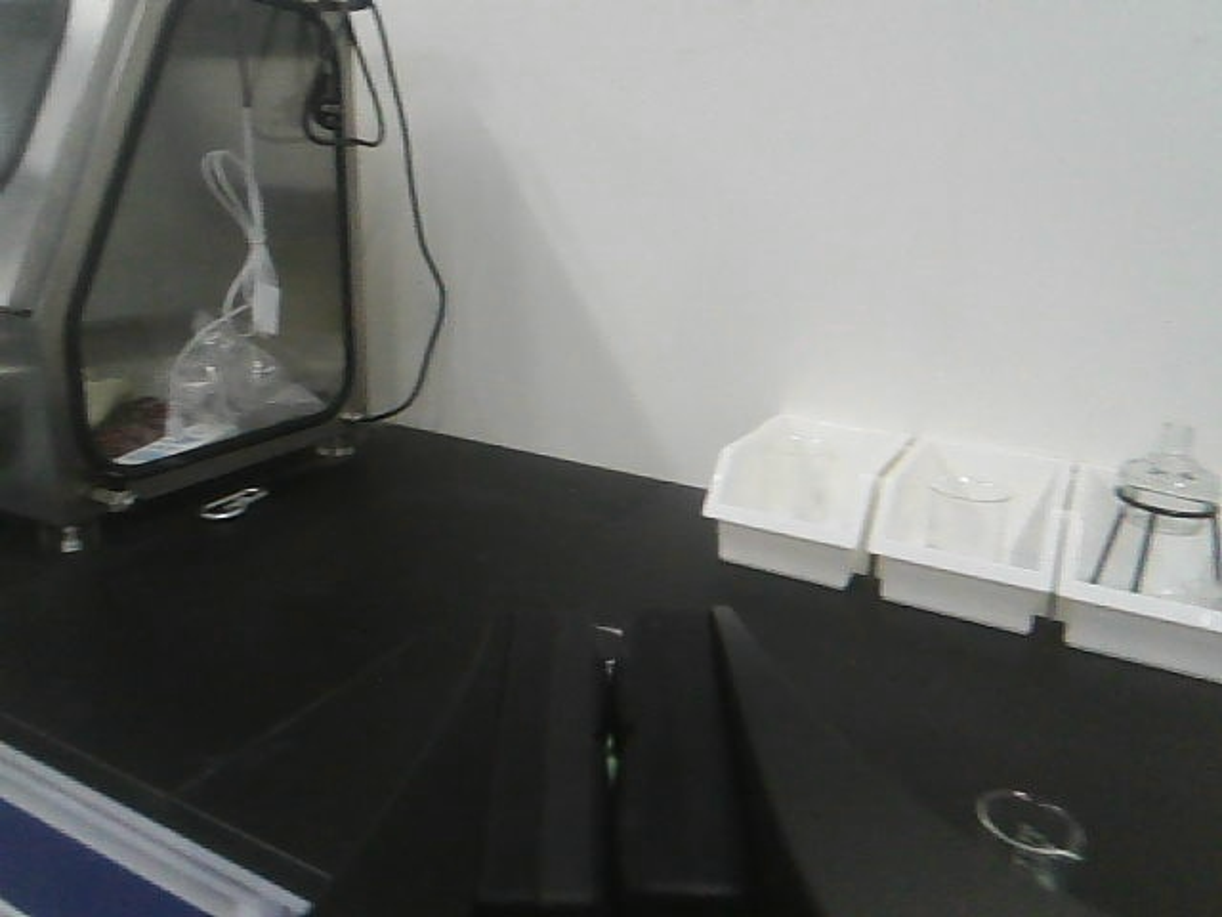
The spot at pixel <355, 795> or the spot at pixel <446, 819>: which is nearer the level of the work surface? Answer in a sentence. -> It's the spot at pixel <355, 795>.
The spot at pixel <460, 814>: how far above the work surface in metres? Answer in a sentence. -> Its height is 0.333 m.
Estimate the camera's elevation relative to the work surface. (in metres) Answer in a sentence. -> The camera is at 0.387 m.
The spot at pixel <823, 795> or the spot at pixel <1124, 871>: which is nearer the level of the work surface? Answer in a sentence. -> It's the spot at pixel <1124, 871>.
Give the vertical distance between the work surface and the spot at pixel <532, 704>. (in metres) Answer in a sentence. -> Its height is 0.333 m.
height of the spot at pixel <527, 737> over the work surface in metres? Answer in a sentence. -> It's 0.333 m up.
